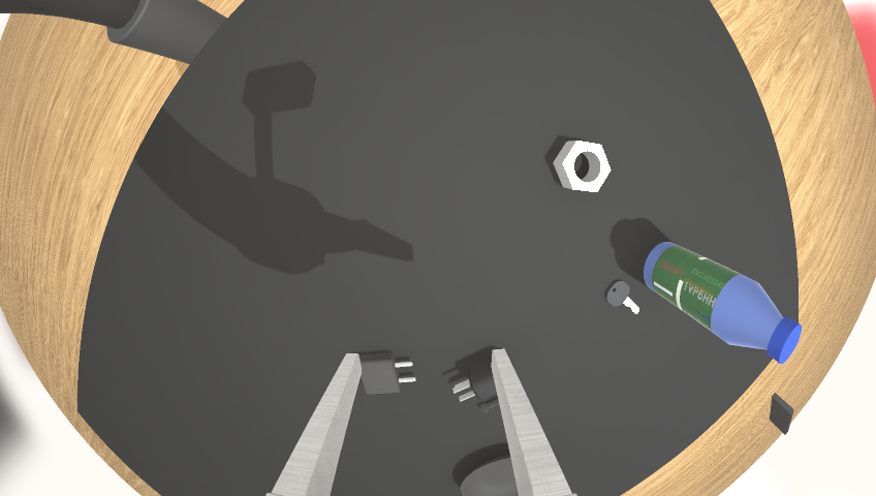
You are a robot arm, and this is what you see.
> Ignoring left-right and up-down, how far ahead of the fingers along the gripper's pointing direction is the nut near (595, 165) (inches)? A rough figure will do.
About 4 inches
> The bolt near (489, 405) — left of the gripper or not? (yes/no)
No
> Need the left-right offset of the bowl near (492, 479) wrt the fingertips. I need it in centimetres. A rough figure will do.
8 centimetres to the right
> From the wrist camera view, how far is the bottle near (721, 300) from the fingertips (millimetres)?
About 217 millimetres
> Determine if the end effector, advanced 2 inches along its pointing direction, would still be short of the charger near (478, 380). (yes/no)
Yes
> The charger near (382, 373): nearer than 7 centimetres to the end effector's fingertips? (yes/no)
No
